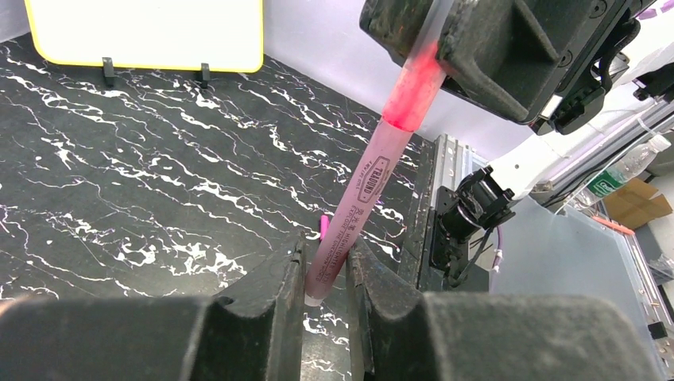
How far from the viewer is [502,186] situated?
50.8 cm

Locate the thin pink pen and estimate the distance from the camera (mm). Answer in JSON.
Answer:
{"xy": [367, 186], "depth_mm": 112}

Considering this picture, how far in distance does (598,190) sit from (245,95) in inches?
32.82

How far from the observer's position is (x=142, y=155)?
48.9 cm

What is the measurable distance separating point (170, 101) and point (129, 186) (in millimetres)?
190

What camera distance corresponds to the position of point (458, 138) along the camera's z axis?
82.9cm

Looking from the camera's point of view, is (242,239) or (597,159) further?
(597,159)

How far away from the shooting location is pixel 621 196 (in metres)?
2.27

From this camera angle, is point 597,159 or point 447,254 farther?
point 597,159

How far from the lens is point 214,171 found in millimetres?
520

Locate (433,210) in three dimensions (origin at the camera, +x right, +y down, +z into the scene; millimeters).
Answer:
(192, 32, 644)

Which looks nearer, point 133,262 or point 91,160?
point 133,262

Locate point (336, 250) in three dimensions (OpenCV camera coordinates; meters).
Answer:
(0.002, 0.021, 0.130)

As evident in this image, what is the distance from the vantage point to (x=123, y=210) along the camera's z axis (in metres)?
0.43

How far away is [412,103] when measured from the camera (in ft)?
0.30

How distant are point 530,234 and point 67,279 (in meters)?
0.79

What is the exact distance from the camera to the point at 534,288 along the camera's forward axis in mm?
625

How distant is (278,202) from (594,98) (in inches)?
15.83
